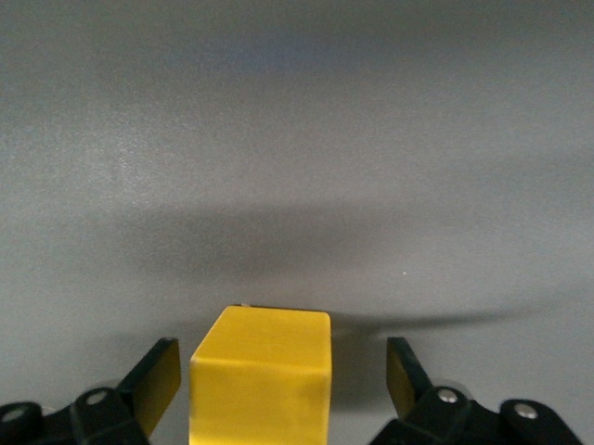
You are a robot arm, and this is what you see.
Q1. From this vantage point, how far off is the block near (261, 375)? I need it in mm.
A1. 119

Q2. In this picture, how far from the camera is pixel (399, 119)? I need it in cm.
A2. 15.3

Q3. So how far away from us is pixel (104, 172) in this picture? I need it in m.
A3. 0.164

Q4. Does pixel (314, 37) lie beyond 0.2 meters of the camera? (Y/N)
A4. N

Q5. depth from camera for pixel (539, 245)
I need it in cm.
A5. 15.9

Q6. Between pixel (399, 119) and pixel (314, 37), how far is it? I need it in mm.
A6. 50

